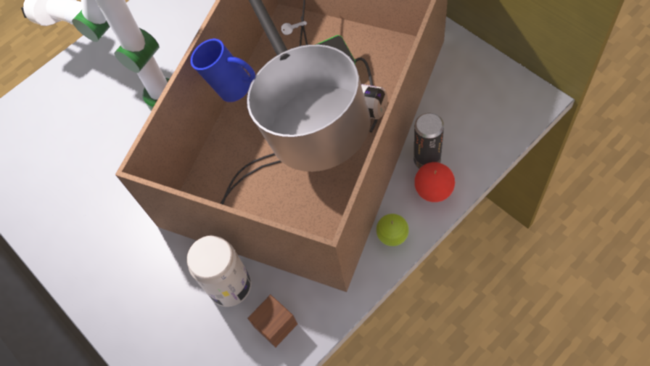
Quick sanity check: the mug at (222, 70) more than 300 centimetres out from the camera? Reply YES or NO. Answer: NO
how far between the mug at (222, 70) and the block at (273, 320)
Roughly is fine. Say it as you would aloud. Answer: forty-four centimetres
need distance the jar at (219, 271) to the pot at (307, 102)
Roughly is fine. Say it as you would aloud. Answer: thirty-eight centimetres
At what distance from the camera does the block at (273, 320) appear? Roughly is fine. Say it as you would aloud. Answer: one hundred sixteen centimetres
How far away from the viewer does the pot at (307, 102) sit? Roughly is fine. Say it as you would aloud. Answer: one hundred thirty centimetres
